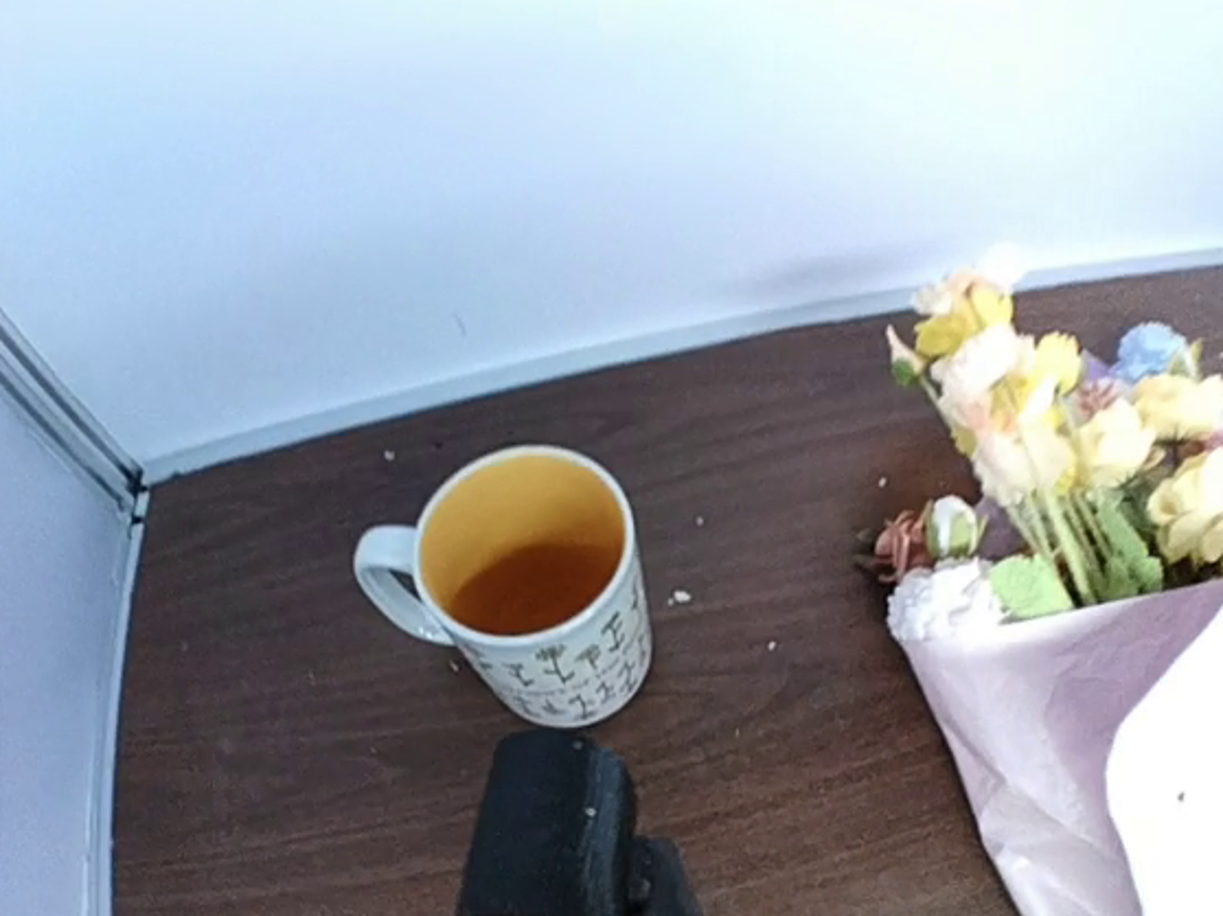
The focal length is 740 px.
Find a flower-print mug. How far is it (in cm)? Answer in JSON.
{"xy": [518, 555], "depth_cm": 33.6}
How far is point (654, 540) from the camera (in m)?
0.41
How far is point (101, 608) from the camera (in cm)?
44.2
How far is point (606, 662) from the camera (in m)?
0.30
